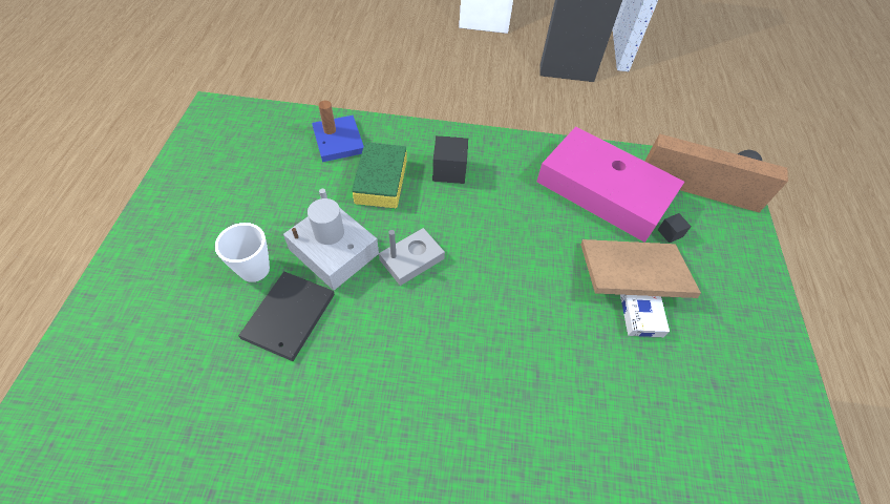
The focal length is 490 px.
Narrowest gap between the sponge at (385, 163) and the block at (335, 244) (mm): 34
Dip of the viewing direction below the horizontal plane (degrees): 56
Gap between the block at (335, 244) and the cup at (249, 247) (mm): 25
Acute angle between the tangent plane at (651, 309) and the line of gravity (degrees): 90
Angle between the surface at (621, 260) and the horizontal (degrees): 15
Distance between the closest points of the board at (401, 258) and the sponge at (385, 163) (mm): 60
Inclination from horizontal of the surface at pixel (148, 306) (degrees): 0
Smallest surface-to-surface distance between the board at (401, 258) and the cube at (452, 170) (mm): 99
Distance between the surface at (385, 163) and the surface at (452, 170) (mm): 98
